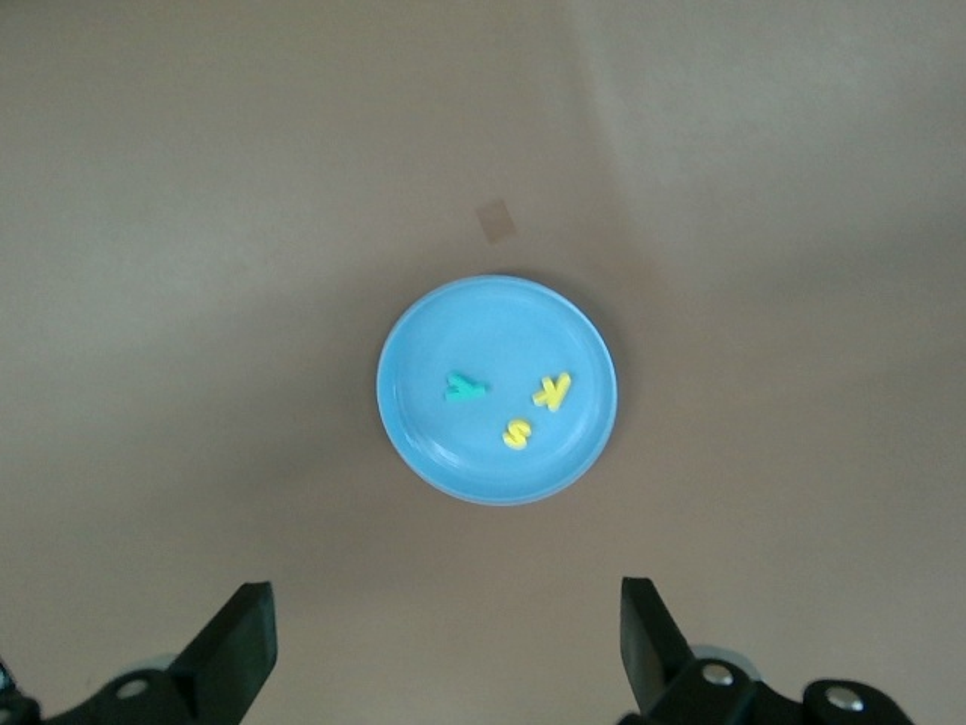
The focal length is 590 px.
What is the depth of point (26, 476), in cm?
58.1
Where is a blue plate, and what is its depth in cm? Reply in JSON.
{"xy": [488, 343], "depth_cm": 48.8}
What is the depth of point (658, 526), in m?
0.53
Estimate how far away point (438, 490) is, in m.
0.54
